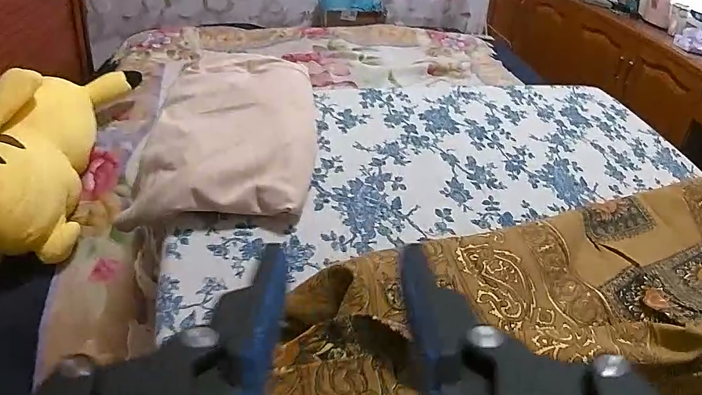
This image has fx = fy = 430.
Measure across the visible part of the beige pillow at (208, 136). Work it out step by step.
True size ≈ 16.9 cm
Edge pixels: (146, 142), (315, 127)
Apparent size = √((315 − 146)² + (142 − 127)²) = 170 px
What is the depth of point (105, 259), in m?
0.559
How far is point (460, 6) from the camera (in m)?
2.329
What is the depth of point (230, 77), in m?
0.470
